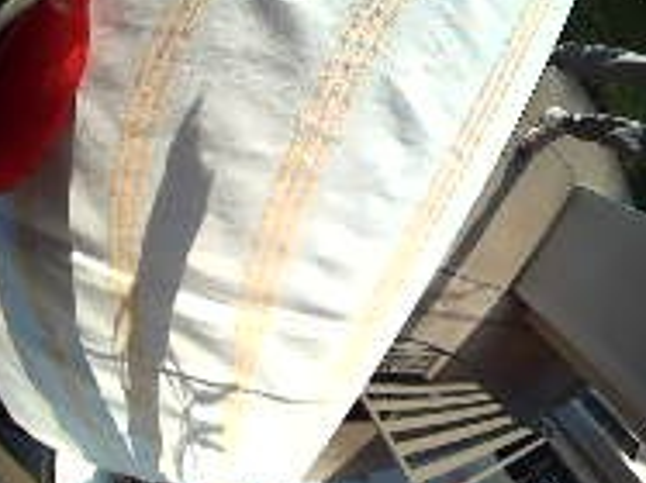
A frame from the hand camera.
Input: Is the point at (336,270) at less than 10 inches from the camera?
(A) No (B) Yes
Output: B
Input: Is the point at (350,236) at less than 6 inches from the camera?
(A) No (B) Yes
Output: B
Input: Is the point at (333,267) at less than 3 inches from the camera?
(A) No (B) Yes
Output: A
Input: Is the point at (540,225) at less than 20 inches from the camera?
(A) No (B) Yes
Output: A
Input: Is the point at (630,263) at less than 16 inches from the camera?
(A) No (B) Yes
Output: A
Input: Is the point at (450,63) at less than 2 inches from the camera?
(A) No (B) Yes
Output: A
